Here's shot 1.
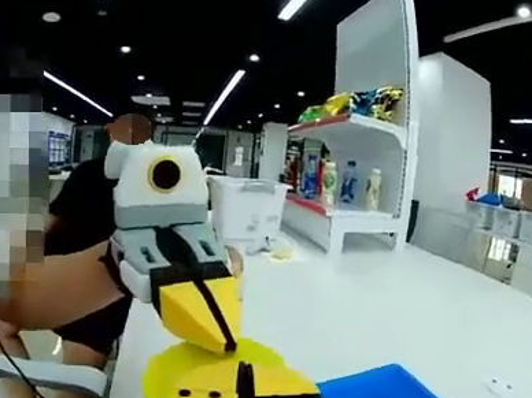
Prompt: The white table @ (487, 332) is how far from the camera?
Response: approximately 0.47 meters

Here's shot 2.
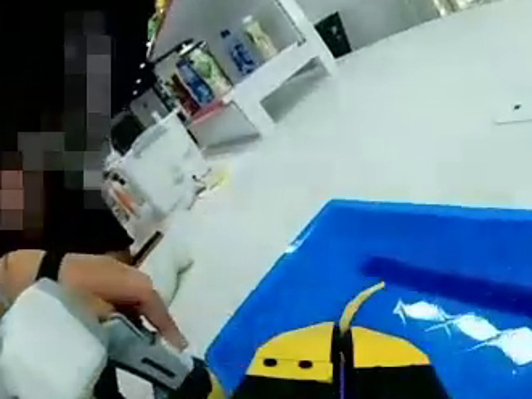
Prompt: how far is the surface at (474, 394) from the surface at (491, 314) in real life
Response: approximately 0.06 meters

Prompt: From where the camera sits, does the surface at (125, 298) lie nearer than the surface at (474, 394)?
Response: no

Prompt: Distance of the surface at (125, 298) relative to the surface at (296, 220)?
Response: approximately 0.30 meters

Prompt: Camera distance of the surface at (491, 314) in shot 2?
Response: approximately 0.18 meters

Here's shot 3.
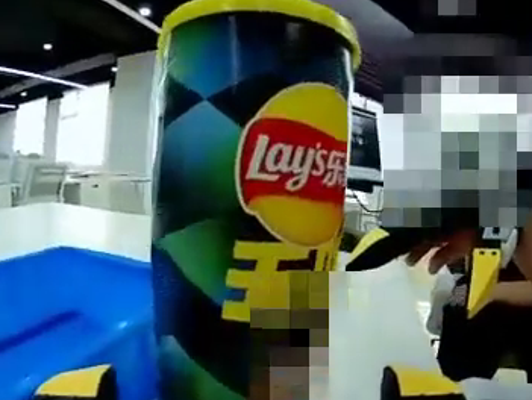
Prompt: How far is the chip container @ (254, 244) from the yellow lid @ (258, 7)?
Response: approximately 0.06 meters

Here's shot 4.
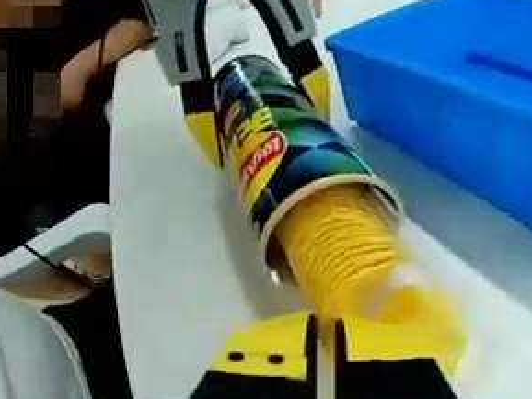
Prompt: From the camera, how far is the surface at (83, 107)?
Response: approximately 0.87 meters

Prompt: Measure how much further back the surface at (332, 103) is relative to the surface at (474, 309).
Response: approximately 0.19 meters

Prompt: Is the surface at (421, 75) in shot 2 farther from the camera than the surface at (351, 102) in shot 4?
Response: yes

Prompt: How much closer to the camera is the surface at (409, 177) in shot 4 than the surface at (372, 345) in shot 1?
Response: 0.23 meters

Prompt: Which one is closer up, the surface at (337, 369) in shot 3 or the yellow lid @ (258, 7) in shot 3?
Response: the yellow lid @ (258, 7) in shot 3

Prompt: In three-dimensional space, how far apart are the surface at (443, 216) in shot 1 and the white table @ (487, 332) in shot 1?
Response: approximately 1.72 meters

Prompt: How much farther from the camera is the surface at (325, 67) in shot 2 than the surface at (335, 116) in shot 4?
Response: 0.75 meters

